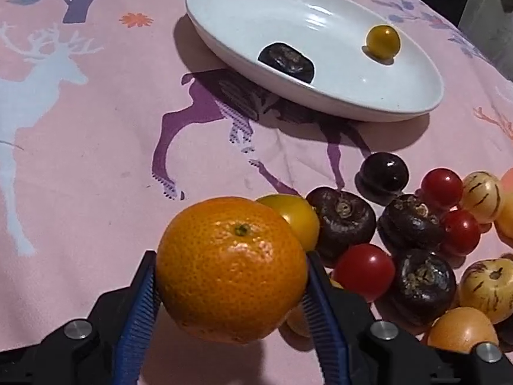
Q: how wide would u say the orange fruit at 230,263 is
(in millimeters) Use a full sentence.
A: Width-wise, the orange fruit at 230,263 comes in at 45 millimeters.
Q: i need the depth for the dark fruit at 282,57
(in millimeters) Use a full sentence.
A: In camera coordinates, the dark fruit at 282,57 has a depth of 260 millimeters.
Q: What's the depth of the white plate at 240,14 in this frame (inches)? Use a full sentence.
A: From the lens, the white plate at 240,14 is about 13.9 inches away.
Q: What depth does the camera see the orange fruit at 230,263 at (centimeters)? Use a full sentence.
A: The range from the camera to the orange fruit at 230,263 is 9.6 centimeters.
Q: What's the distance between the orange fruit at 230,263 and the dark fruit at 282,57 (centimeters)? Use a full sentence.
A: The distance from the orange fruit at 230,263 to the dark fruit at 282,57 is 20.1 centimeters.
